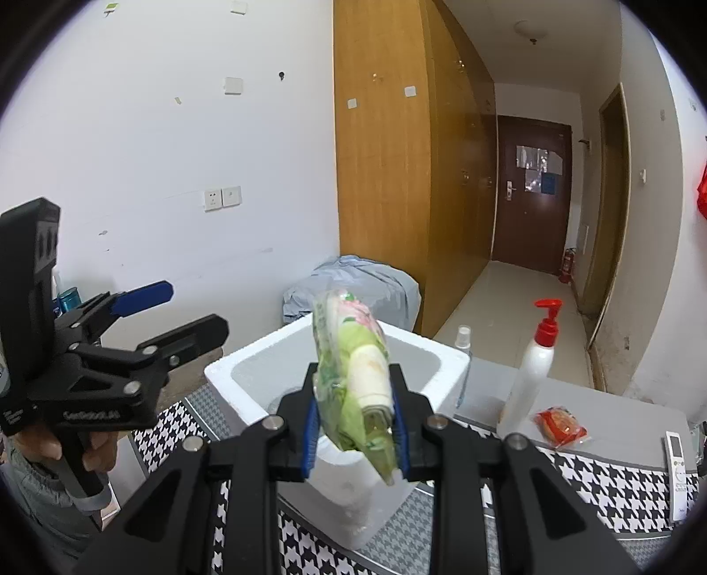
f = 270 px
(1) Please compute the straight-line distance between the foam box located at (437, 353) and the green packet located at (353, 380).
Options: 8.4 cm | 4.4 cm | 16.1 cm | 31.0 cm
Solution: 16.1 cm
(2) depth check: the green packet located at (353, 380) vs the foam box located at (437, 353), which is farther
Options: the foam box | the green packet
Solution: the foam box
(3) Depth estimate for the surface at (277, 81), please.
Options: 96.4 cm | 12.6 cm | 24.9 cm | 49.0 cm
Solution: 96.4 cm
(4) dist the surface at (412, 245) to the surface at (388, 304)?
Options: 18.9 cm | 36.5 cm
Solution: 36.5 cm
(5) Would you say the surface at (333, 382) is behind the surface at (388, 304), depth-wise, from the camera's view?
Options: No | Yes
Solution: No
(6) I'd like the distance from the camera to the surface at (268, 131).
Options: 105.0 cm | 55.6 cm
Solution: 105.0 cm
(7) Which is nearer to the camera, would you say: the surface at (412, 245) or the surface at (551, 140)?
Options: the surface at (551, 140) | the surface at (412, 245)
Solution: the surface at (412, 245)
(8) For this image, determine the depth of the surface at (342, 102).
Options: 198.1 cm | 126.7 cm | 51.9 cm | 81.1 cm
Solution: 126.7 cm
